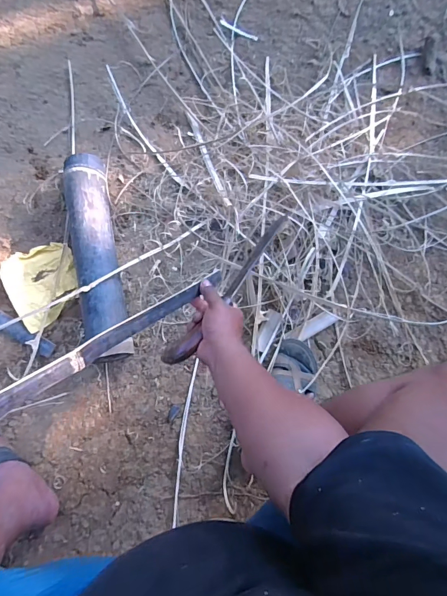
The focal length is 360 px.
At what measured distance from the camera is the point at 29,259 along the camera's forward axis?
0.864 meters

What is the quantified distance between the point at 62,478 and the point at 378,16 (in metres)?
1.575

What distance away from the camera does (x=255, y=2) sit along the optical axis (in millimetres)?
1144

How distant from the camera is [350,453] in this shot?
0.309 m

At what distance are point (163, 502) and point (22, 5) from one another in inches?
57.89

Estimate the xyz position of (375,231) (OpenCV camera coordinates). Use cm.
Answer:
(37.3, -16.4, 87.9)

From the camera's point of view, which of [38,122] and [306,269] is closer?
[306,269]

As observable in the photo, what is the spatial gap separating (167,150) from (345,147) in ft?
1.536

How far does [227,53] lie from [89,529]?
49.66 inches

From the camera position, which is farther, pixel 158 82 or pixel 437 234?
pixel 158 82

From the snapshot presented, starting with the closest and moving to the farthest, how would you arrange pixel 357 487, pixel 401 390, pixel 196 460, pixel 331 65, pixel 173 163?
1. pixel 357 487
2. pixel 401 390
3. pixel 196 460
4. pixel 173 163
5. pixel 331 65

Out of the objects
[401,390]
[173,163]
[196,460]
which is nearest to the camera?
[401,390]

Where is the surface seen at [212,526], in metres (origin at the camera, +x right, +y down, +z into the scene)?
(-0.011, 0.215, 0.347)

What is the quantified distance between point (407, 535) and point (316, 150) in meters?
0.870

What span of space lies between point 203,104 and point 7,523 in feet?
3.347

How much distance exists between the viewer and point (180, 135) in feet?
3.180

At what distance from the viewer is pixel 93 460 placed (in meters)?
0.759

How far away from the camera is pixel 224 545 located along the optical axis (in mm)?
308

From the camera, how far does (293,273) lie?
0.839 meters

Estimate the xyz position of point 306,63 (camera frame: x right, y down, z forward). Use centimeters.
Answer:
(25.2, -70.7, 107.3)

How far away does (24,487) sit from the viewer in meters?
0.651

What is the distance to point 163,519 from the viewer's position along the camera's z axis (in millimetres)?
718

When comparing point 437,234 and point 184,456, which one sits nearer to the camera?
point 184,456
